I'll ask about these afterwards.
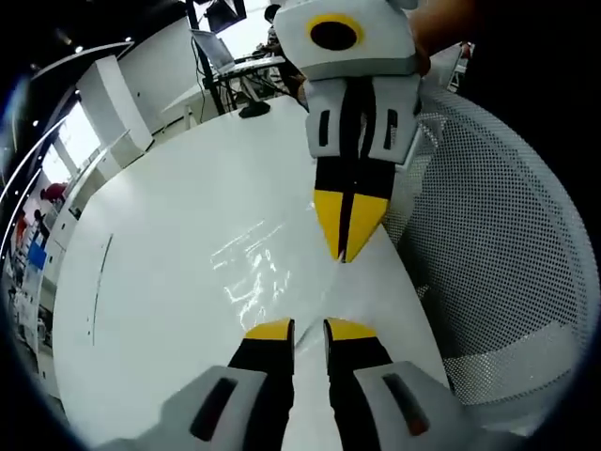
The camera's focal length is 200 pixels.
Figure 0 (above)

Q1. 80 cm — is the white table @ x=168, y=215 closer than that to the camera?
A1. yes

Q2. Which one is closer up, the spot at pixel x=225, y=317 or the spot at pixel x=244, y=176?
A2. the spot at pixel x=225, y=317

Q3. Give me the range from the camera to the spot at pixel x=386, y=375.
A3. 5.1 cm

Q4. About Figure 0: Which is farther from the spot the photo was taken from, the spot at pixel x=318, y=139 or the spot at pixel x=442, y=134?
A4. the spot at pixel x=442, y=134

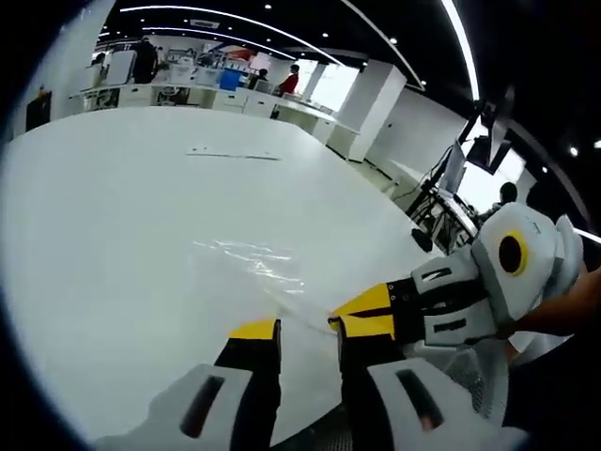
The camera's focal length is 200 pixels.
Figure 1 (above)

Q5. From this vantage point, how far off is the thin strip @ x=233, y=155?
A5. 51.3 cm

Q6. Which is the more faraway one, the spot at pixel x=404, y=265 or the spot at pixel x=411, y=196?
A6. the spot at pixel x=411, y=196

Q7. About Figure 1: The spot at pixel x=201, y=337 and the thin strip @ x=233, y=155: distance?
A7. 47.8 cm

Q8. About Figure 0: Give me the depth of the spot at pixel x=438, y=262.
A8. 19.2 cm

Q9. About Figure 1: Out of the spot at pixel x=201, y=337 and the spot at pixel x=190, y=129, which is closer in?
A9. the spot at pixel x=201, y=337

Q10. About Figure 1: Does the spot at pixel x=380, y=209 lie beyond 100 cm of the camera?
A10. no

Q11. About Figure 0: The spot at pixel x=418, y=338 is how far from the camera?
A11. 15.2 cm

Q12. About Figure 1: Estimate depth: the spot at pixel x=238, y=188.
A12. 40.2 cm

